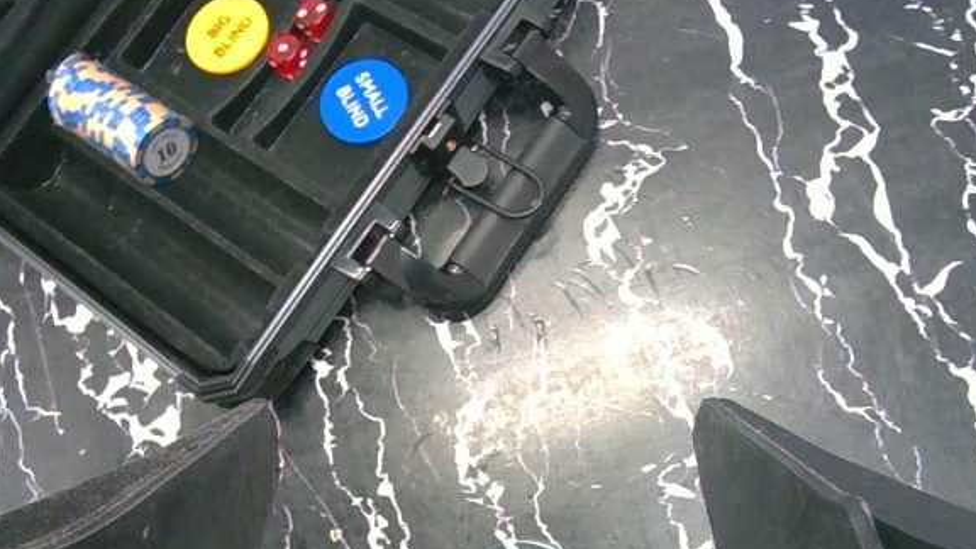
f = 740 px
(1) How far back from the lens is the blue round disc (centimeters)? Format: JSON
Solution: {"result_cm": 38.8}
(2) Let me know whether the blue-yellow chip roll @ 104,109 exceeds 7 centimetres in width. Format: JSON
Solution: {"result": false}
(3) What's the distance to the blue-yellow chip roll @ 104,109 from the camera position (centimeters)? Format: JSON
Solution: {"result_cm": 37.0}
